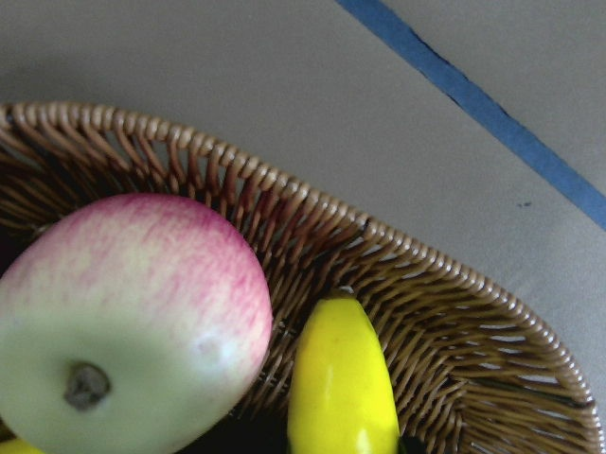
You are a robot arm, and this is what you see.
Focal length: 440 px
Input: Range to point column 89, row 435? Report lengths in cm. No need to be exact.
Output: 11 cm
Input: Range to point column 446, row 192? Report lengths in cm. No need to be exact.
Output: 18 cm
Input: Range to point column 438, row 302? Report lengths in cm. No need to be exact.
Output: 16 cm
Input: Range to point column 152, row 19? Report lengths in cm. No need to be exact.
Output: 16 cm
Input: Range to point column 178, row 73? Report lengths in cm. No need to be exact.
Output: 16 cm
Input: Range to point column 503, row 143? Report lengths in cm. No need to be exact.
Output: 17 cm
